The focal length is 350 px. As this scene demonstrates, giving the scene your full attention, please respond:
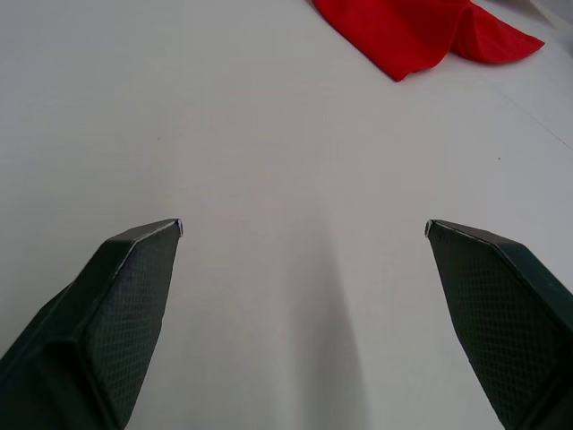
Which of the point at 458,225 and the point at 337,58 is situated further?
the point at 337,58

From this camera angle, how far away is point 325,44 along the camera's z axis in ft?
0.840

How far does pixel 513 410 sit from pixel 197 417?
7.5 centimetres

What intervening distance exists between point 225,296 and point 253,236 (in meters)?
0.029

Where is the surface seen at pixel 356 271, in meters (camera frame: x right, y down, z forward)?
(0.028, 0.024, 0.142)

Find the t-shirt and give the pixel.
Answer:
[422, 26]

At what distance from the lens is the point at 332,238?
0.150 m

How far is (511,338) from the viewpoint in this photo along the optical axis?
0.208ft

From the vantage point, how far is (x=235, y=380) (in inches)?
4.14

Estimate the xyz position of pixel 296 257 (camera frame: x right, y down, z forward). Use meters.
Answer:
(0.004, 0.018, 0.139)

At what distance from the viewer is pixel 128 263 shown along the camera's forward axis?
67 millimetres

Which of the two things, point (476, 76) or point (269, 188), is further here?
point (476, 76)

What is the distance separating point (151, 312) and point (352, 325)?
0.249ft

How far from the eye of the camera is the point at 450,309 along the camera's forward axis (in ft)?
0.287

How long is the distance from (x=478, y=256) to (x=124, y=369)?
74mm

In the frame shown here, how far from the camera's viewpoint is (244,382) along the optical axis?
106mm

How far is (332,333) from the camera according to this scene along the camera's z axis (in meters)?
0.124

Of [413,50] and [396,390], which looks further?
[413,50]
